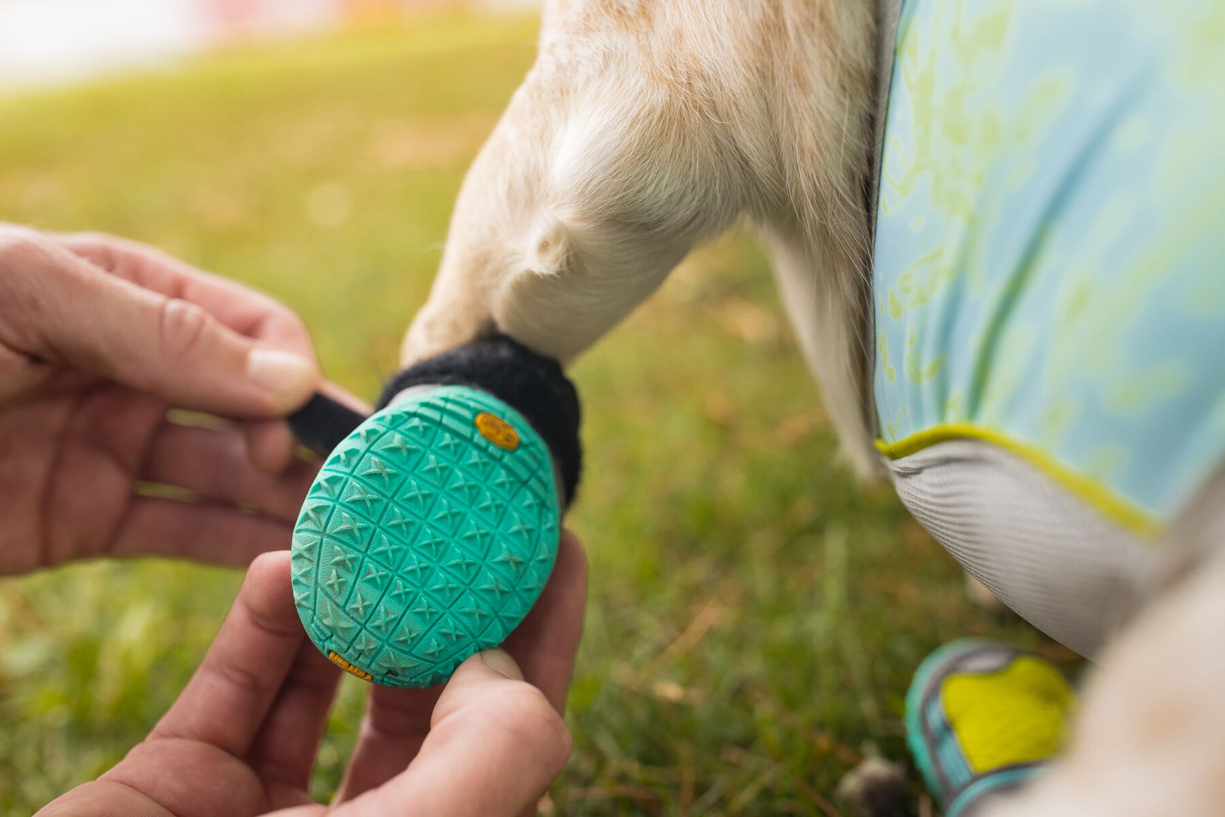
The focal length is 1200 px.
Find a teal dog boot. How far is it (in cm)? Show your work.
Pixel: (436, 512)
Opposite edges: (346, 669), (529, 350)
Size in pixels = sqrt((529 - 346)^2 + (669 - 350)^2) = 368 px
Physical size ≈ 9.0 cm
Distance = focal length * physical size / size in pixels = 1200 * 9.0 / 368 = 29.3 cm
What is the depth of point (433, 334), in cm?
35.0
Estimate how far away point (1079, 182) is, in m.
0.218
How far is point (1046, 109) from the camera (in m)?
0.222
